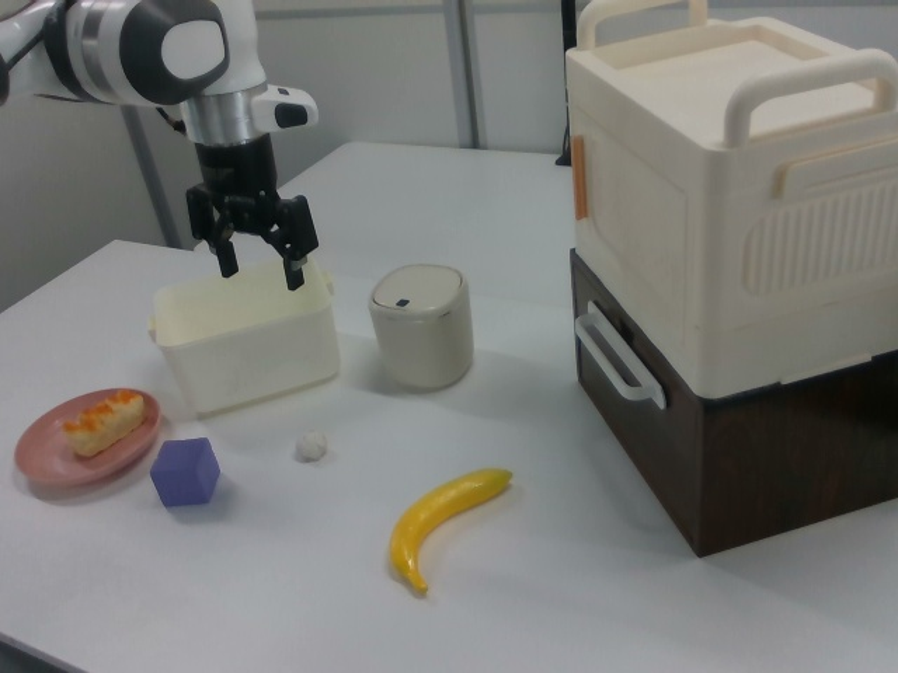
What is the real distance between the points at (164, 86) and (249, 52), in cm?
11.6
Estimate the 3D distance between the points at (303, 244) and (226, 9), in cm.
23.5
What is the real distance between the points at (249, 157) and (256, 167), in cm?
1.3
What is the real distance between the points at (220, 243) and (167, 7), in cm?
28.9
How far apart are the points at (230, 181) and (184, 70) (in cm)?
14.3
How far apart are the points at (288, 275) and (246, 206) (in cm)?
8.3
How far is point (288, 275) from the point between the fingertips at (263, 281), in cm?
5.2
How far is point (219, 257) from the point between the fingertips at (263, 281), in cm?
5.4
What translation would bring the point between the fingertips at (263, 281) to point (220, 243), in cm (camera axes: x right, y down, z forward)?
-4.5, -4.2, -0.5
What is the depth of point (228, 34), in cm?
77.8
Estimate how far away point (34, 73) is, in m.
0.743
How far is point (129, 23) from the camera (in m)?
0.692
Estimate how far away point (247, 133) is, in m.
0.827
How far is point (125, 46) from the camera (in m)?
0.694
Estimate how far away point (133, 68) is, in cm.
70.2
